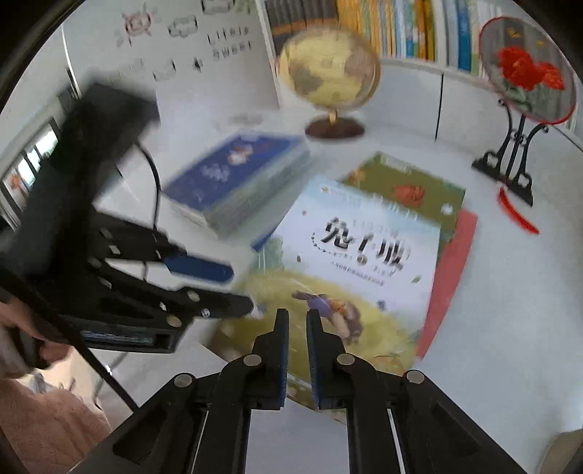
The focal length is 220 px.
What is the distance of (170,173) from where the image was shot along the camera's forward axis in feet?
1.51

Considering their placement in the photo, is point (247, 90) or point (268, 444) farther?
point (247, 90)

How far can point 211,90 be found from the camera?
4.165 ft

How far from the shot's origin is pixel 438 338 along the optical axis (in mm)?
167

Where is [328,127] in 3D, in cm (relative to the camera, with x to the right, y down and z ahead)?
(7.4, -28.4, 42.9)

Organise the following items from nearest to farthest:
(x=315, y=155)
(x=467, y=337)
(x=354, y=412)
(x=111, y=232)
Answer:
(x=354, y=412) → (x=111, y=232) → (x=467, y=337) → (x=315, y=155)

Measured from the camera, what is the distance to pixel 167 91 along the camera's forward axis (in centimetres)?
103.5

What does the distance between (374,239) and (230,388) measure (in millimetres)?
192

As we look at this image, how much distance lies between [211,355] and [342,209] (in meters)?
0.20

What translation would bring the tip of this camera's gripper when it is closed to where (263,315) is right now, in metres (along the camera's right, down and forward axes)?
(-0.026, 0.012, 0.051)

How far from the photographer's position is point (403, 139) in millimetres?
396

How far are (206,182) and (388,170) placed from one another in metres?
0.28

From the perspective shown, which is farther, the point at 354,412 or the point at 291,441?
the point at 291,441

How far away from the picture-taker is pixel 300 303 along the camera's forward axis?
0.606 feet

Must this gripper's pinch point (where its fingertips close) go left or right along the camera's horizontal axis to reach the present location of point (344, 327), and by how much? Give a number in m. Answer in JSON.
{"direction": "right", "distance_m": 0.039}

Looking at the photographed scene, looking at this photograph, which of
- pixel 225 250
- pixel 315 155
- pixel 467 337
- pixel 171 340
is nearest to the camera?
pixel 171 340

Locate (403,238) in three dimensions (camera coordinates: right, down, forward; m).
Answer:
(0.112, -0.019, 0.212)

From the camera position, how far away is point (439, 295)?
185 mm

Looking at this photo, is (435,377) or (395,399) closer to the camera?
(395,399)

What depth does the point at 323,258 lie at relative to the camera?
0.680 ft

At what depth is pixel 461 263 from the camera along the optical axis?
20.1 cm

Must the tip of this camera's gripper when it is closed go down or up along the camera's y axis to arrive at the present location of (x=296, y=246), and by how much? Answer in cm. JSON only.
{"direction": "up", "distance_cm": 4.7}

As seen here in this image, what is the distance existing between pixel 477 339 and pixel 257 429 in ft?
0.72

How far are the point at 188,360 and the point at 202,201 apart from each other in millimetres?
200

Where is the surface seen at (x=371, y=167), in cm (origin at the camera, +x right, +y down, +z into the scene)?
(11.9, -13.8, 30.9)

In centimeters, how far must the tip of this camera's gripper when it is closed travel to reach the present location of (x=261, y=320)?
5.8

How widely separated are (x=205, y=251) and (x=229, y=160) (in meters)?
0.17
